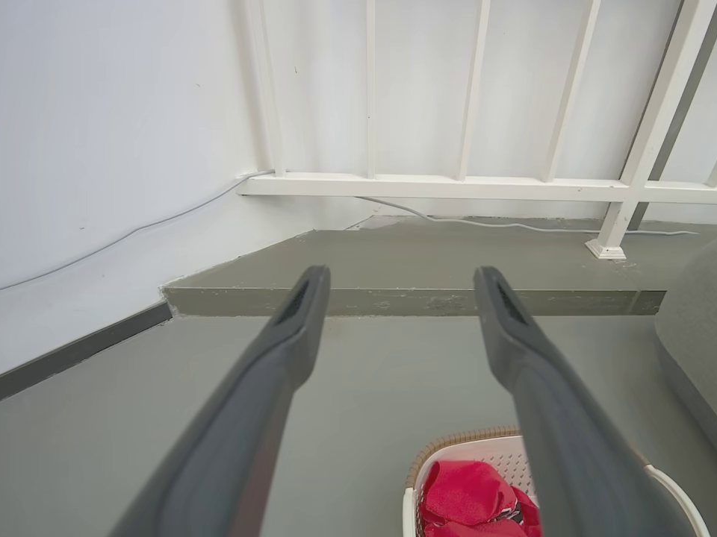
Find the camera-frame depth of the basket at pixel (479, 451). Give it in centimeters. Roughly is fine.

about 43 cm

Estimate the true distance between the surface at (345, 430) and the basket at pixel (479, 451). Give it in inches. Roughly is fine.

about 9 in

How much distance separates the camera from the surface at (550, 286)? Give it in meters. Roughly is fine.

about 0.75 m

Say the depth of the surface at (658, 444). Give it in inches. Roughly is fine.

about 21 in

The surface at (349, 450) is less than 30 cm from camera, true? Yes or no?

no

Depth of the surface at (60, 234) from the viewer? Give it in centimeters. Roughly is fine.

about 61 cm

